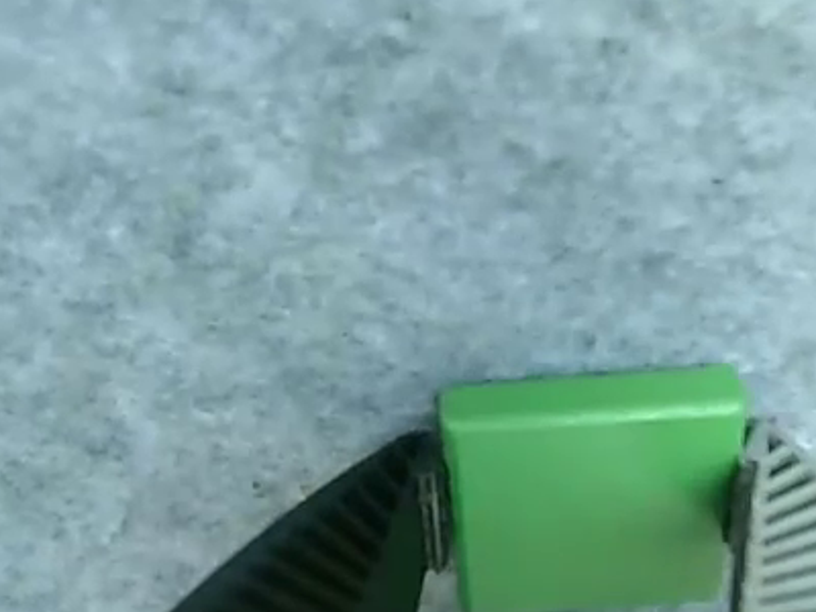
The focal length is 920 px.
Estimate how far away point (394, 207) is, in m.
0.103
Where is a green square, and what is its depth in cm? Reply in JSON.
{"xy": [590, 478], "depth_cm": 11.7}
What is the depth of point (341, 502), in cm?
10.9
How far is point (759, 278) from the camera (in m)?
0.108
